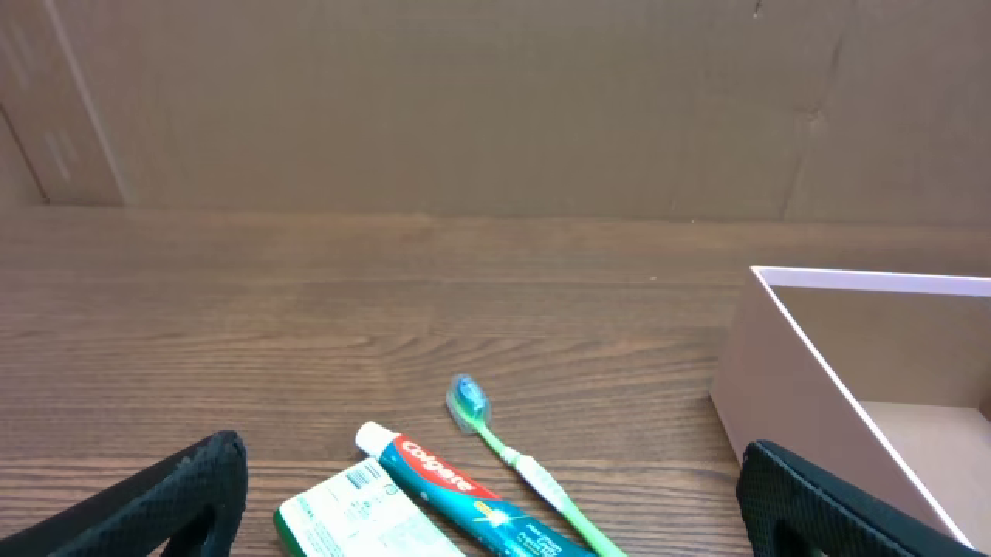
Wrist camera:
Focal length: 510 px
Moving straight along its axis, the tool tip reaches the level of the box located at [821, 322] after 205 millimeters.
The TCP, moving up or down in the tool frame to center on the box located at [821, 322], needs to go 93 millimeters down.
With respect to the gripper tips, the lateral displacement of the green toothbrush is 16 millimeters to the left.
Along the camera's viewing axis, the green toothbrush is 318 millimeters out.
